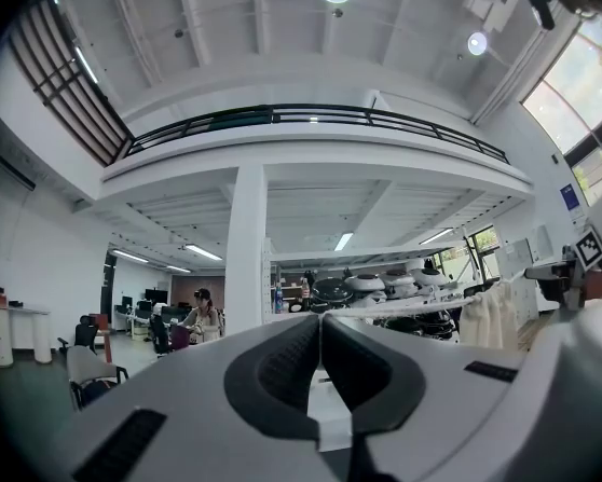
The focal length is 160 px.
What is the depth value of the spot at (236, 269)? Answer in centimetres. 106.9 cm from the camera.
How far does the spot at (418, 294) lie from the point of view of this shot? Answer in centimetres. Depth: 109.5 cm.
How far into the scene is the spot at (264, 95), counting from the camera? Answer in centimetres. Approximately 318.5 cm.
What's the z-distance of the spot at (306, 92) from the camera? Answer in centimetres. The depth is 305.5 cm.
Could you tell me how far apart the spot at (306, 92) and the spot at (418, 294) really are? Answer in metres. I get 4.531 m.
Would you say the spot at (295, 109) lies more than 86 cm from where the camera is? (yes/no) yes
